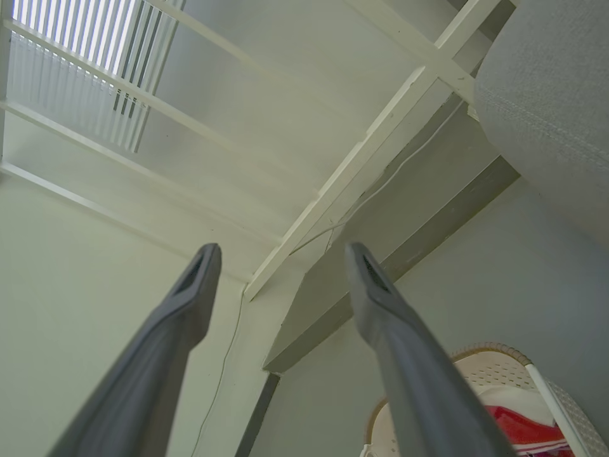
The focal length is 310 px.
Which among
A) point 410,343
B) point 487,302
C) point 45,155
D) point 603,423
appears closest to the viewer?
point 410,343

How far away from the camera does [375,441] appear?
486 mm

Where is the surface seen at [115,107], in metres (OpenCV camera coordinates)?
(-0.567, -0.365, 0.870)

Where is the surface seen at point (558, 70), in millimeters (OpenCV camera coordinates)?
(202, -126, 259)

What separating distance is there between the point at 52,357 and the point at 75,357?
62 mm

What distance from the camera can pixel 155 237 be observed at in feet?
3.018

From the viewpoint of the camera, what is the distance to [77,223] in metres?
0.864

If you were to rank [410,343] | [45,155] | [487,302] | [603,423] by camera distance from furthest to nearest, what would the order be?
[45,155] → [487,302] → [603,423] → [410,343]

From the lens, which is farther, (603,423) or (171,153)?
(171,153)

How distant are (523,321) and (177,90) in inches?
38.57

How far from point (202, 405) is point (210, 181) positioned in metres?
0.751

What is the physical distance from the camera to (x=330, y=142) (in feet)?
3.235

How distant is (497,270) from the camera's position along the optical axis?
600 millimetres

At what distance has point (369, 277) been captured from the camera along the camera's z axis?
92mm

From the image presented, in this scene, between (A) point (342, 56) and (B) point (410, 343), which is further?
(A) point (342, 56)

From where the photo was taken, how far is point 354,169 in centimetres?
78.1

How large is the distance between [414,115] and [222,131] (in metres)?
0.571

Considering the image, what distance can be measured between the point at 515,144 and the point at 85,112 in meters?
1.070

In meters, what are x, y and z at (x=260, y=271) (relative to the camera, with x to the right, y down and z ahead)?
(-0.141, 0.138, 0.999)

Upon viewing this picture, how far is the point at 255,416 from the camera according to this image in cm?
105.5

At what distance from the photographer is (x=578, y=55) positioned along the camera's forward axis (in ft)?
0.799

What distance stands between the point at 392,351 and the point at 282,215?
42.46 inches

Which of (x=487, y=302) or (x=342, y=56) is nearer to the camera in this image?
(x=487, y=302)
